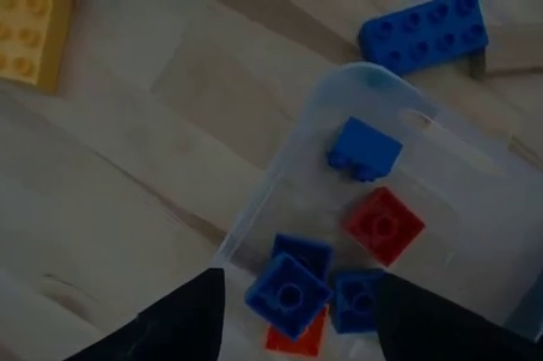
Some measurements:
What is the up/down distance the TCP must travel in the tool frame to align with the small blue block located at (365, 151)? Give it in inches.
It's 0.7 inches up.

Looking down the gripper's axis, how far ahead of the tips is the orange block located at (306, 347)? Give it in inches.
It's 3.3 inches.

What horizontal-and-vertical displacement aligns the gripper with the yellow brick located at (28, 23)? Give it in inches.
Translate 5.5 inches left and 3.2 inches up.

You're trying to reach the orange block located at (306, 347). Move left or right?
Pretty sure it's right.

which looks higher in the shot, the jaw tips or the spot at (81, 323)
The jaw tips are higher in the shot.

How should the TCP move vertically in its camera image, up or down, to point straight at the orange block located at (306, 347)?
In the picture, down.

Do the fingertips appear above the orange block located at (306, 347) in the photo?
Yes.

